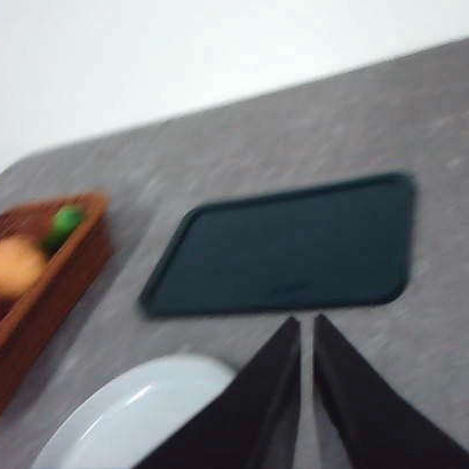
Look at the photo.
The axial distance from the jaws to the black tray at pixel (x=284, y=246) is thirty-four centimetres.
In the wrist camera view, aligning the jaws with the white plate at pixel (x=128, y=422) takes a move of fourteen centimetres to the left and twenty-two centimetres down.
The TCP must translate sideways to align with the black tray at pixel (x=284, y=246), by two centimetres to the left.
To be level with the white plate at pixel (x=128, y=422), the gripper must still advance twenty-one centimetres.
